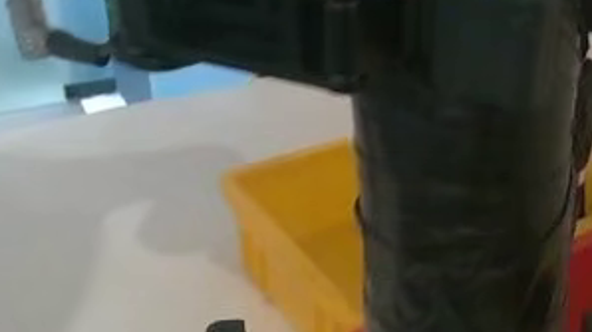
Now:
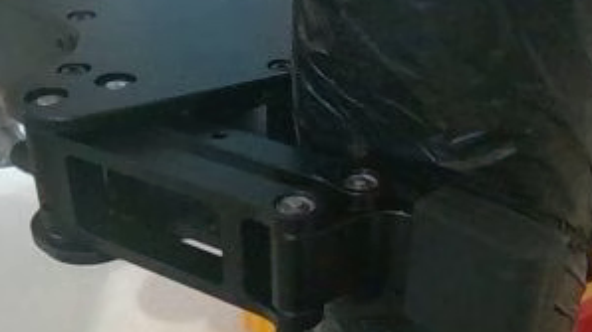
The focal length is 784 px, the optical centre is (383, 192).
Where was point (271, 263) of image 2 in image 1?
moved
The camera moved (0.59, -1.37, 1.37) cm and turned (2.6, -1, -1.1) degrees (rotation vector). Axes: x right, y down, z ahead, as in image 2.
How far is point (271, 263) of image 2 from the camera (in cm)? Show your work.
Same point in image 1: it moved, so can't triangulate
Estimated depth ~ 10.1 cm
